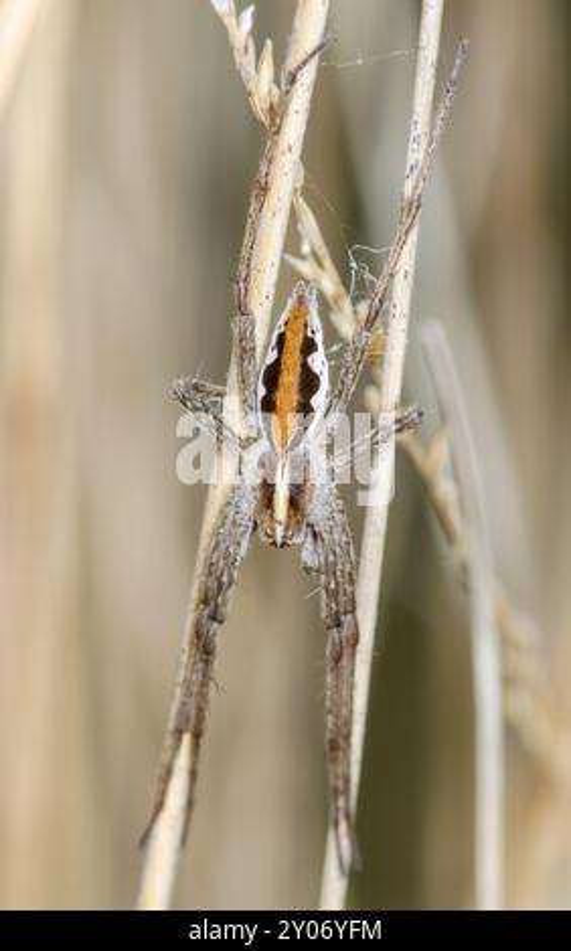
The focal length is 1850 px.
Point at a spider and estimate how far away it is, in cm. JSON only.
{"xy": [292, 486], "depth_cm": 8.3}
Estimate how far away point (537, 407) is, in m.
0.112
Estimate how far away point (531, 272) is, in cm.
11.1
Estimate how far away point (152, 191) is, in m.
0.105
